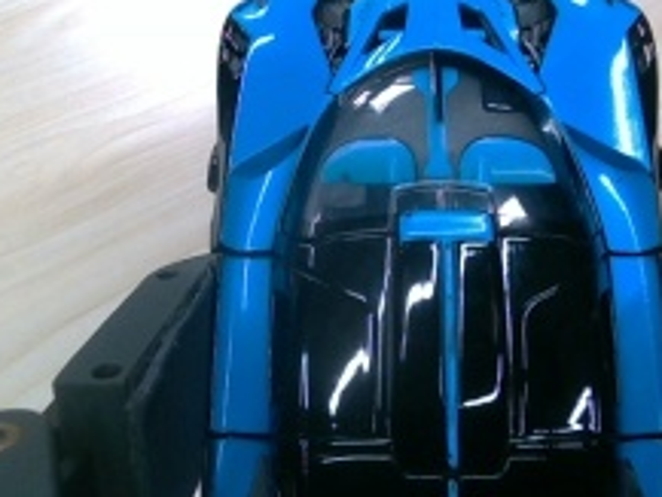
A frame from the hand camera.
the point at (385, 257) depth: 8.0 cm.
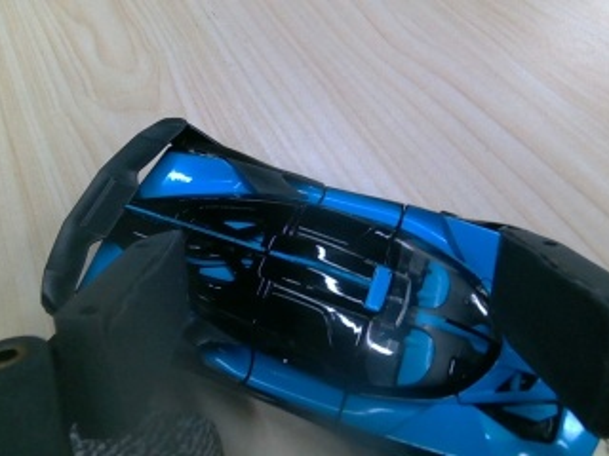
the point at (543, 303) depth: 7.7 cm.
